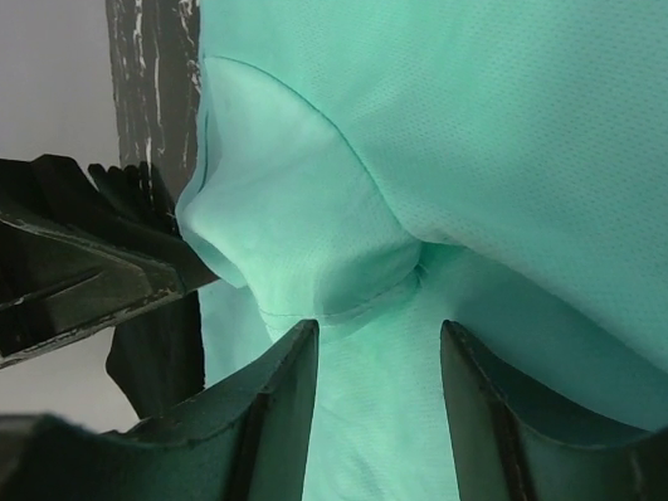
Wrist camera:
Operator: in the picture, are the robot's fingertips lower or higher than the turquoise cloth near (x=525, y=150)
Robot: lower
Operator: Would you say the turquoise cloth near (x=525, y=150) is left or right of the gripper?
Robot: right
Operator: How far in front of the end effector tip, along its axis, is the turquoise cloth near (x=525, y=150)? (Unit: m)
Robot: approx. 0.011 m
